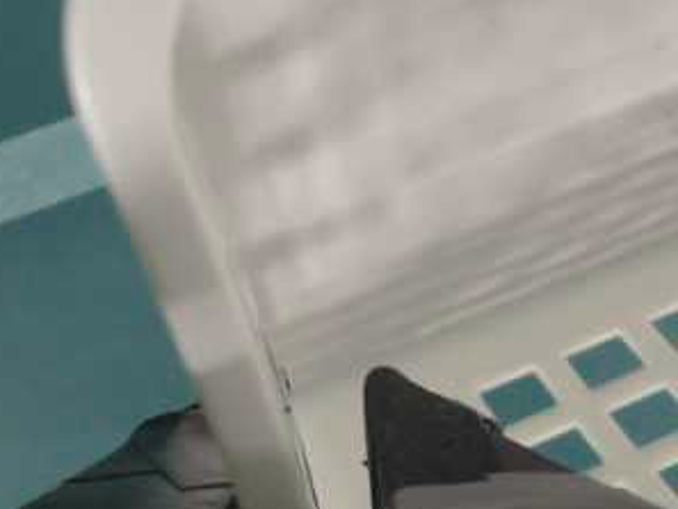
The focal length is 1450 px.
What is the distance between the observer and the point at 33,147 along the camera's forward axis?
219 mm

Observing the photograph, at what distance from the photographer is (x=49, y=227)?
225 mm

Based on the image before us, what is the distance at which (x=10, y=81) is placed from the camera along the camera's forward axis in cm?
21.4

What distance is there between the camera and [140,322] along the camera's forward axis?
0.237m

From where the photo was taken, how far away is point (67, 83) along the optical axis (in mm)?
216

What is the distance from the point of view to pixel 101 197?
8.87 inches

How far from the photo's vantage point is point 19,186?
22.1cm

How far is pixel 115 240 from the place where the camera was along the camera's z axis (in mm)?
229

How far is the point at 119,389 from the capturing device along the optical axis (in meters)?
0.241
